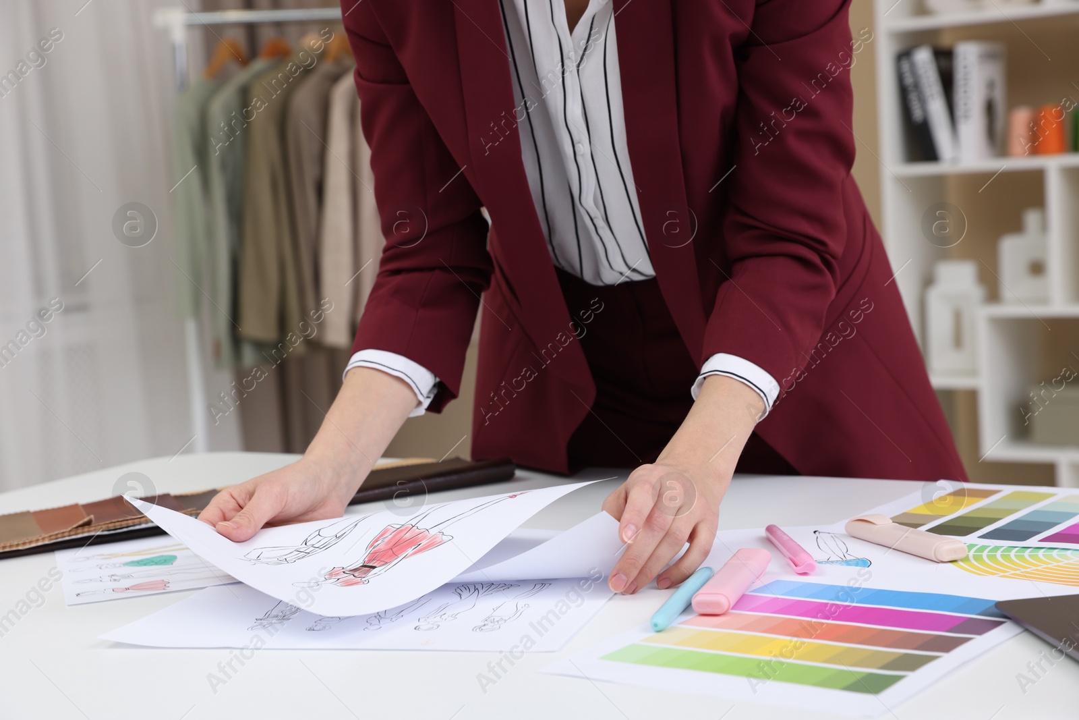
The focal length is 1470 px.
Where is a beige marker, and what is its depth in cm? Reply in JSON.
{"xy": [906, 539], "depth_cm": 101.7}
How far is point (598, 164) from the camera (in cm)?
125.1
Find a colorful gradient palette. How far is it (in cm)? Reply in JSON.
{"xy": [818, 635], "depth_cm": 88.1}
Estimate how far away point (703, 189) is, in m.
1.24
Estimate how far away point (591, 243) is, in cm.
130.8
